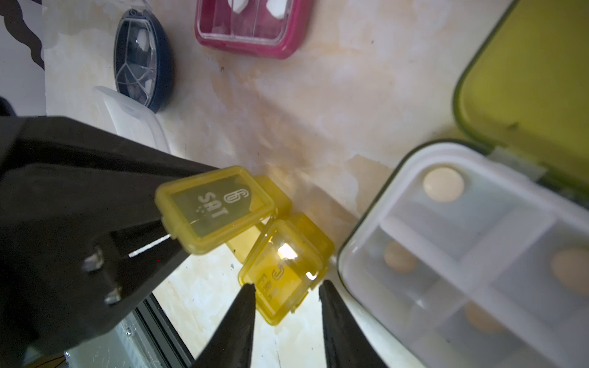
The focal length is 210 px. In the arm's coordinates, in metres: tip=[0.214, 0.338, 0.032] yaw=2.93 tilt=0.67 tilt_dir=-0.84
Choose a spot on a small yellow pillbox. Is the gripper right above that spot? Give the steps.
Small yellow pillbox: pixel (284, 277)
Going straight down, the gripper lands at: (290, 297)
Gap right in the picture ≈ -0.001 m
Gap up in the picture ≈ 0.010 m
Picture right, in the arm's axes = (cos(yaw), sin(yaw)) = (cos(2.93), sin(2.93)) = (-0.978, 0.210)
Picture up, in the arm's axes = (-sin(yaw), cos(yaw)) = (-0.210, -0.978)
Move = gap right · picture right + gap up · picture up = -0.001 · (-0.978, 0.210) + 0.010 · (-0.210, -0.978) = (-0.001, -0.010) m
Goal = tip + move = (0.214, 0.338) + (-0.001, -0.010) = (0.213, 0.328) m
Length of the move = √((-0.001)² + (-0.010)²) = 0.010 m
Lined up (within 0.02 m)? 0.010 < 0.02, so yes
